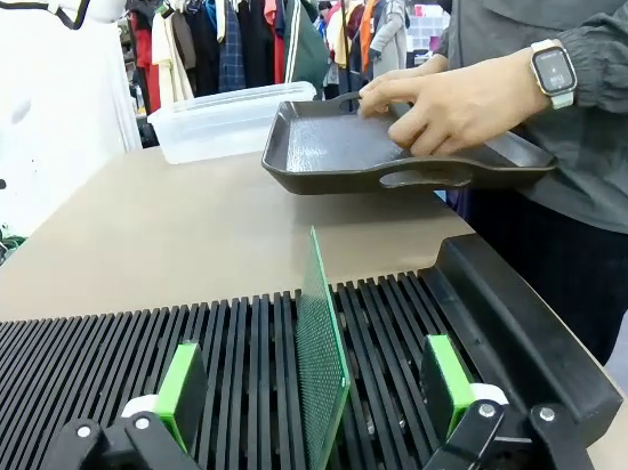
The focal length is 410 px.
Depth order question: does point <40, 25> come after point <481, 345> going away from the camera? -> yep
Depth order question: does point <107, 335> come after point <331, 183> going away from the camera? -> nope
Depth order question: does point <172, 301> come after point <260, 75> going away from the camera? -> nope
Is point <455, 450> more distant from the camera than 200 mm? -> nope
how far is point <455, 450> from point <481, 345> in real life -> 153 mm
What's the 3D distance point <40, 25> to point <331, 183>? -> 1913 mm
I'd like to know the distance between point <260, 75> and point <107, 335>. -> 1761 mm
